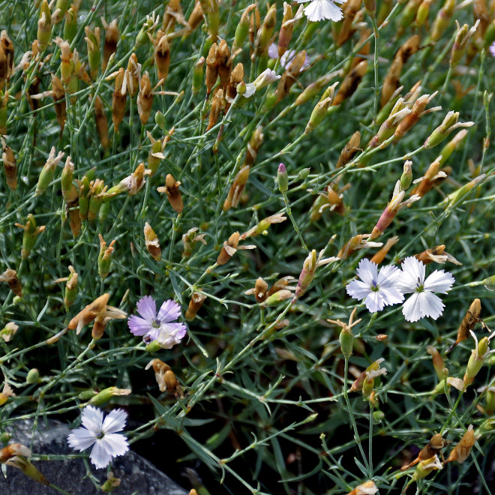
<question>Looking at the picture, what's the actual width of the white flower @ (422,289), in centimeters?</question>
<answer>~2.1 centimeters</answer>
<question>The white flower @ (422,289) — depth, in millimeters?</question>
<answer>~398 millimeters</answer>
